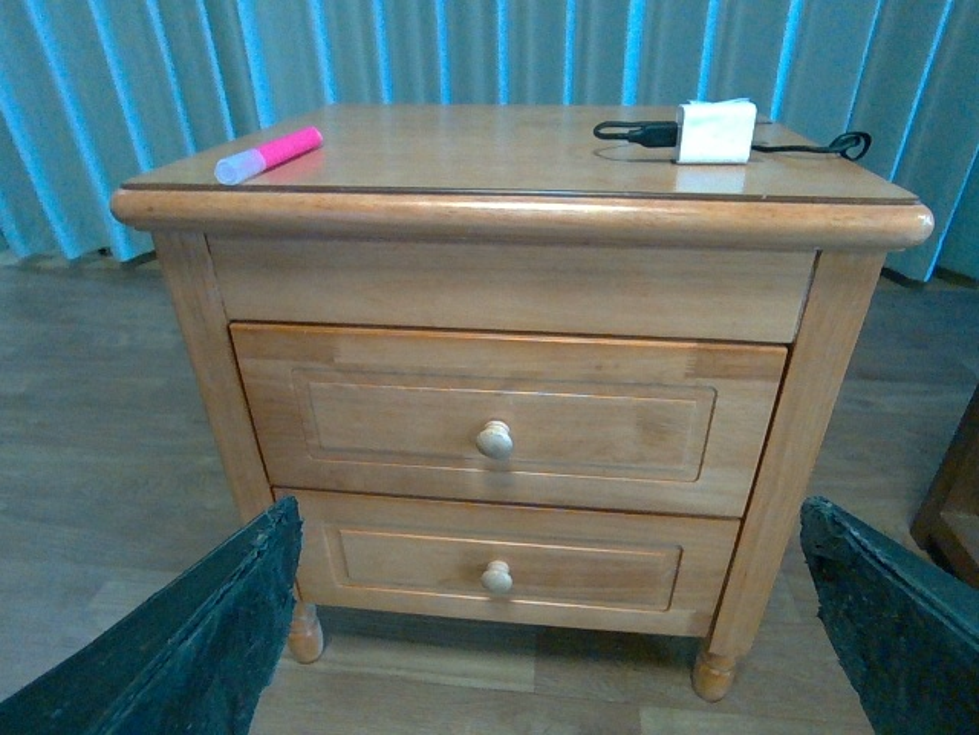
If someone named the wrong side of the pink marker at 271,153 for the white charger block at 718,129 from the camera's view, which side would a correction say: right or left?
=> Right
Is the pink marker at 271,153 closer to the image's left edge than to its right edge?
=> Yes
